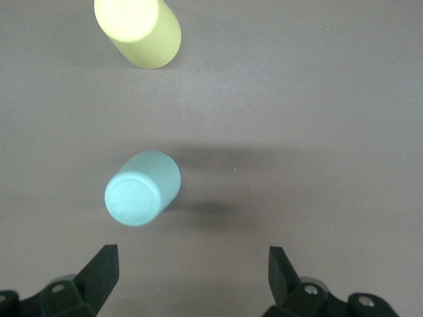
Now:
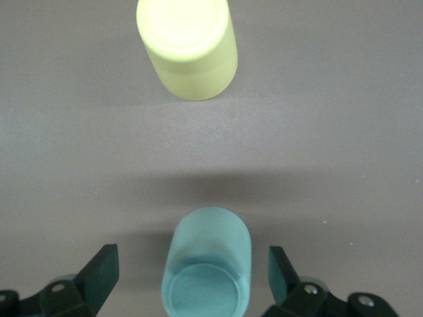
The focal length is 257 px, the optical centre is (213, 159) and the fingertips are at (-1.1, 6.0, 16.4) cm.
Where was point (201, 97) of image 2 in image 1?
[150, 66]
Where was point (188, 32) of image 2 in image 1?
[130, 22]
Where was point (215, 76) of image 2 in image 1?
[156, 53]
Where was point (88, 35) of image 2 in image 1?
[63, 5]
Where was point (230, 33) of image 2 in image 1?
[167, 21]
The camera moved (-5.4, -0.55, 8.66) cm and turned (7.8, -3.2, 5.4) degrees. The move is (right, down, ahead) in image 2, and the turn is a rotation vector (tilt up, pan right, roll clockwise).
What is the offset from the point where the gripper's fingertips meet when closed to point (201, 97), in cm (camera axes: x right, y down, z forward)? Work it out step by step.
Match in image 1: (150, 66)
Lens distortion: small
Without the rotation = (150, 66) rotated by (-7.8, 3.2, -5.4) degrees = (161, 110)
Disparity in x = 161 - 201 = -40 px
Pixels from centre = 161 - 213 = -52 px
Depth = (focal length · move right - pixels from centre · move ahead) / disparity = (257 · (-5.4) - (-52) · 8.66) / (-40) = (-1387.8 - (-450.32)) / (-40) = -937.48 / (-40) = 23.4 cm
Right of the camera = (x - centre x) · depth / focal length = (201 - 213) · 23.4 / 257 = -1.1 cm
Down from the camera = (y - centre y) · depth / focal length = (97 - 159) · 23.4 / 257 = -5.6 cm
From the fingertips = (right, down, depth) - fingertips = (-1.1, -5.6, 23.4) - (-1.1, 6.0, 16.4) = (0.0, -11.6, 7.0) cm
Is that point where the fingertips would close? no
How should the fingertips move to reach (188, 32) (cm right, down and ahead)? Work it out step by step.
Match in image 1: (130, 22)
Lens distortion: small
Without the rotation = (130, 22) rotated by (-7.8, 3.2, -5.4) degrees = (140, 73)
Disparity in x = 140 - 188 = -48 px
Pixels from centre = 140 - 213 = -73 px
Depth = (focal length · move right - pixels from centre · move ahead) / disparity = (257 · (-5.4) - (-73) · 8.66) / (-48) = (-1387.8 - (-632.18)) / (-48) = -755.62 / (-48) = 15.7 cm
Right of the camera = (x - centre x) · depth / focal length = (188 - 213) · 15.7 / 257 = -1.5 cm
Down from the camera = (y - centre y) · depth / focal length = (32 - 159) · 15.7 / 257 = -7.8 cm
From the fingertips = (right, down, depth) - fingertips = (-1.5, -7.8, 15.7) - (-1.1, 6.0, 16.4) = (-0.4, -13.8, -0.7) cm
Is that point where the fingertips would close? no
